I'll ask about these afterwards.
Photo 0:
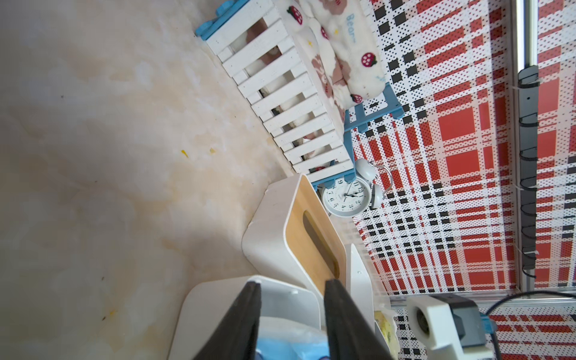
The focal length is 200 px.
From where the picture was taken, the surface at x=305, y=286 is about 227 millimetres away.
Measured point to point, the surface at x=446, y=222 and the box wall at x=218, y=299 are 787 millimetres apart.
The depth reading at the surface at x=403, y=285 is 875 millimetres.
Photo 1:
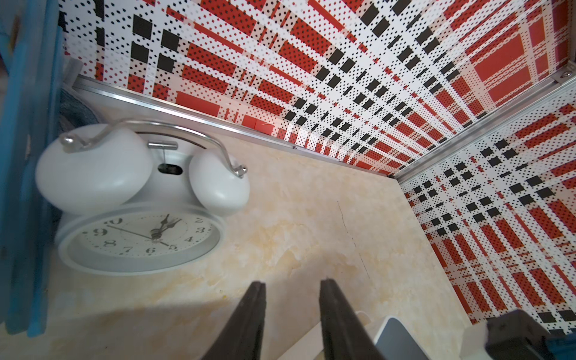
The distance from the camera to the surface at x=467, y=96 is 483 millimetres.
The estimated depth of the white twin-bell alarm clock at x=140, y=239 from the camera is 159 millimetres.
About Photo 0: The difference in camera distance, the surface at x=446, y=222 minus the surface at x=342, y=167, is 310 millimetres.
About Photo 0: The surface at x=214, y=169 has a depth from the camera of 221 millimetres.
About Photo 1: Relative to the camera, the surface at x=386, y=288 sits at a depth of 381 millimetres.
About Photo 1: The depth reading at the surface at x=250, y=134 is 390 millimetres.
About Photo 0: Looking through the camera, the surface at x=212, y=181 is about 215 millimetres away.
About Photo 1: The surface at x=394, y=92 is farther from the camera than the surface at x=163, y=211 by 308 millimetres.
